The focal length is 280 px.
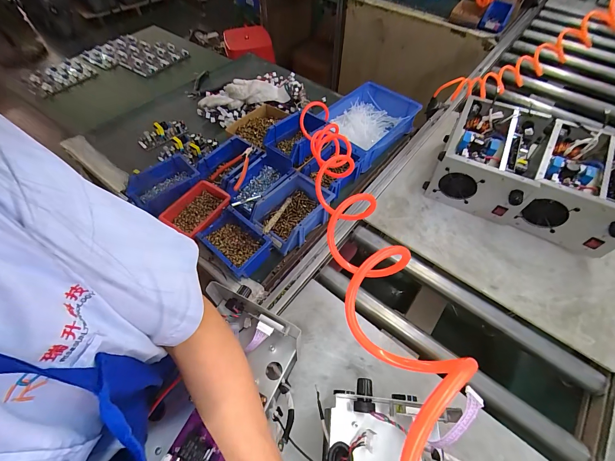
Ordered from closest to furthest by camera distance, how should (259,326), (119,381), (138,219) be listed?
(119,381), (138,219), (259,326)

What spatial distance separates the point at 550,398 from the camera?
1.042m

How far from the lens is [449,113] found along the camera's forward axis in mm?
977

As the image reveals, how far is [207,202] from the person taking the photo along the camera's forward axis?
28.29 inches

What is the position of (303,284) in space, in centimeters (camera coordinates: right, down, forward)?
(-0.9, 12.4, 65.6)

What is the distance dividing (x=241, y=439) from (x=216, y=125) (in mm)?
890

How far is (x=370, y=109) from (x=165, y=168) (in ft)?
2.121

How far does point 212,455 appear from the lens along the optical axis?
0.360 metres

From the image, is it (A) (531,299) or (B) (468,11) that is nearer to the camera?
(A) (531,299)

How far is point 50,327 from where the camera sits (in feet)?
0.572

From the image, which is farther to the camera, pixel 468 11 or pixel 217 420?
pixel 468 11

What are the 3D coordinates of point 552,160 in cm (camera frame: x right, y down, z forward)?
(57.5, -16.4, 66.2)

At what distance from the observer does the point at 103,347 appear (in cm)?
21.2

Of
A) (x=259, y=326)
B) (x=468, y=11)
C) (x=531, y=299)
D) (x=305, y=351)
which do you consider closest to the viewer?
(x=259, y=326)

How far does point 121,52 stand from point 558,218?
176.8 centimetres

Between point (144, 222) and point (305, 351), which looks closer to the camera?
point (144, 222)

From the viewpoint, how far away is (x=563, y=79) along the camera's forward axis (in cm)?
120.8

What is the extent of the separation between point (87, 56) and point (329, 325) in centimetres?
157.4

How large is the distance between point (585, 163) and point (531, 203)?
0.162 metres

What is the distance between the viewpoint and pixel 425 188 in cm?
79.1

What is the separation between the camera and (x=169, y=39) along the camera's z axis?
54.77 inches

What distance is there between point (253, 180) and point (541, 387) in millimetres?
1300

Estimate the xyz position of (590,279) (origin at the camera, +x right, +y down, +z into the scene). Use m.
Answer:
(0.657, 0.113, 0.655)
